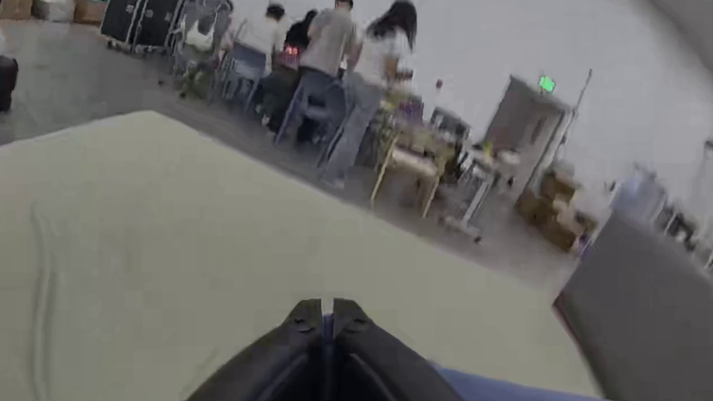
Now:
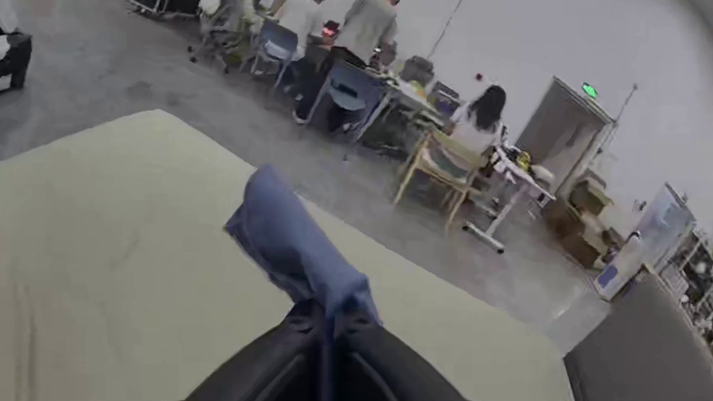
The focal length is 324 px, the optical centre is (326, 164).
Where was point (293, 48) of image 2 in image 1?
[261, 66]
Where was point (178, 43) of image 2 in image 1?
[149, 75]
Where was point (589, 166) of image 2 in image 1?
[555, 156]
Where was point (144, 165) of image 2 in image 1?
[146, 150]
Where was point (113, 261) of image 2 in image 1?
[130, 214]
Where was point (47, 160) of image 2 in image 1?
[57, 144]
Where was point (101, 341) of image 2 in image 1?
[124, 272]
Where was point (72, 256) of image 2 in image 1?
[91, 210]
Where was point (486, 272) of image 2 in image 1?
[467, 256]
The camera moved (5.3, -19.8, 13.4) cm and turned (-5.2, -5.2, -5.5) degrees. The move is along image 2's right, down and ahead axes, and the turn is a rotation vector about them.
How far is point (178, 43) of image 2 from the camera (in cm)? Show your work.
Match in image 1: (149, 75)
Lens distortion: too large to triangulate
Depth ≈ 370.8 cm
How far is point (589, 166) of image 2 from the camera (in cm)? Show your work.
Match in image 1: (555, 156)
Lens distortion: too large to triangulate
Depth ≈ 474.5 cm
